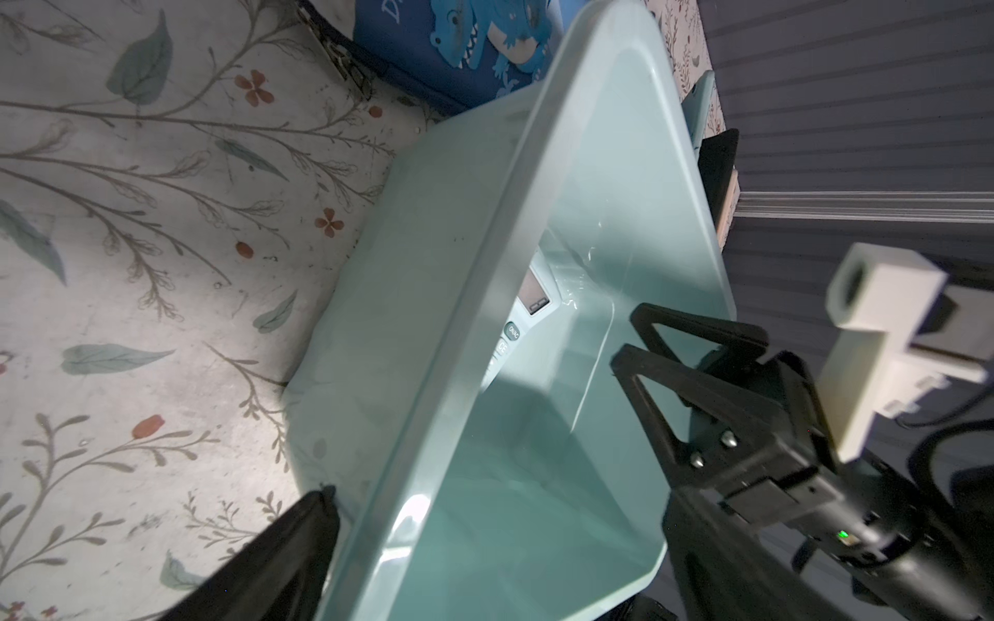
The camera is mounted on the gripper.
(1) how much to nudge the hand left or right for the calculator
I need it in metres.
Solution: Right by 0.032m.
